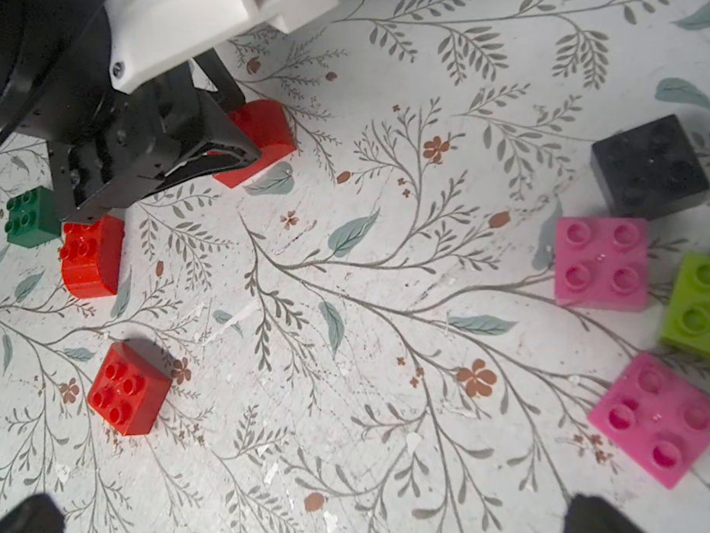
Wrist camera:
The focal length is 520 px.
Q1. Test: the square red brick located at (128, 386) width greater than 2 centimetres? True or false?
A1. True

Q2. Depth estimate for the black brick located at (651, 164), please.
A2. 20.4 centimetres

Q3. Hey, which is nearer the camera, the dark green brick located at (31, 217) or the pink brick located at (602, 261)?
A3. The pink brick

